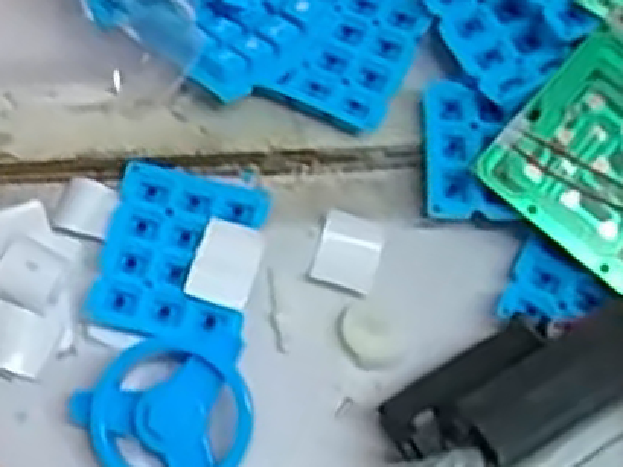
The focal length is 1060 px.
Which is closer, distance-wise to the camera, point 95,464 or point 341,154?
point 95,464

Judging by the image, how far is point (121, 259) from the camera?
34.4cm

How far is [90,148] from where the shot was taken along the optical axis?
0.359 m

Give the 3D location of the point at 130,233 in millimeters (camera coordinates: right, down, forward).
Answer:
(-61, 0, 349)

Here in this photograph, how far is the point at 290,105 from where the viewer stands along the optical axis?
0.370 metres

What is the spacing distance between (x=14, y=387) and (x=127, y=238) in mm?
61

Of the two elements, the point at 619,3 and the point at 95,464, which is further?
the point at 619,3

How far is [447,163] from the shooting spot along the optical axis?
367mm

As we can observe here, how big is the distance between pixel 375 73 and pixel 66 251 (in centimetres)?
12.5

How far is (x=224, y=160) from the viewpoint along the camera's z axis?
0.367m

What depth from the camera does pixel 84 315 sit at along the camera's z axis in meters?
0.338

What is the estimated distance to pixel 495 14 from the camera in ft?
1.249

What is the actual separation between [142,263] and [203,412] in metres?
0.057

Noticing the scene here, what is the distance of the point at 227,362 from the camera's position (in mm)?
316

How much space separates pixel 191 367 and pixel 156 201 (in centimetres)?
6.6

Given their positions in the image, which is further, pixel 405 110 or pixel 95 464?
pixel 405 110

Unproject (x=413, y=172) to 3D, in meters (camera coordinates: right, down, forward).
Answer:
(0.035, -0.022, 0.378)

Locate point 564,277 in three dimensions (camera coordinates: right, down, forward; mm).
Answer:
(80, 14, 356)

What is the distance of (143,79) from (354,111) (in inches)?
2.96

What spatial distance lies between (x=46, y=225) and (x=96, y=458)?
0.269 feet

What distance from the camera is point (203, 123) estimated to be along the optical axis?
1.208 ft
